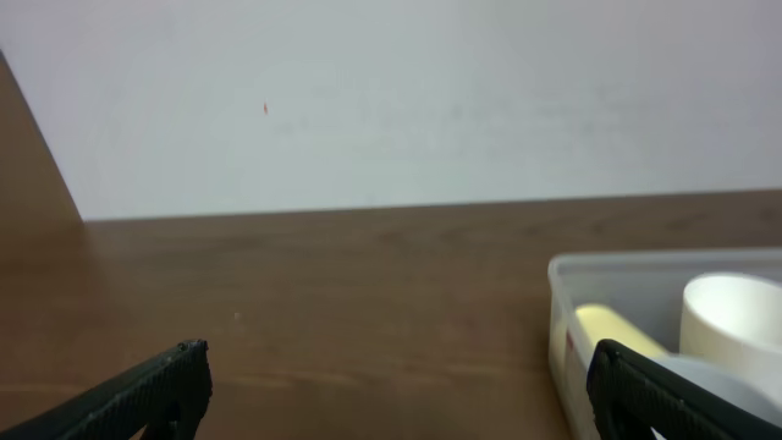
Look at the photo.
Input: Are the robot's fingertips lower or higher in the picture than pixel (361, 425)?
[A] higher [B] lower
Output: [A]
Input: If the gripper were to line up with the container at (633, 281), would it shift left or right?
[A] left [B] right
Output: [B]
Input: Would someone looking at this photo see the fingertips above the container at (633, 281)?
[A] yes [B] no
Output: [B]
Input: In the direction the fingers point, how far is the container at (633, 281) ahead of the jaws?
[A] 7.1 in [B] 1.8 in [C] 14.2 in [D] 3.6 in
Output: [A]
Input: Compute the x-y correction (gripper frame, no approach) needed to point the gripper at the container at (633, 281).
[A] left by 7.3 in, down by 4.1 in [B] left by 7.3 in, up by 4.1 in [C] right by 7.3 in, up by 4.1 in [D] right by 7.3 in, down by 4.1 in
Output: [D]
